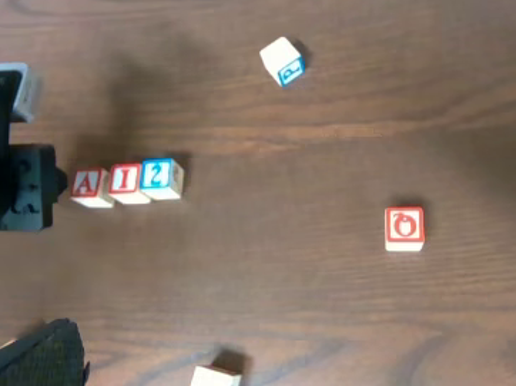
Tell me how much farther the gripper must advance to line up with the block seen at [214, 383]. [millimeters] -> around 188 mm
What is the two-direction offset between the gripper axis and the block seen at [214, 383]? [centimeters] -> 7 cm left, 22 cm down
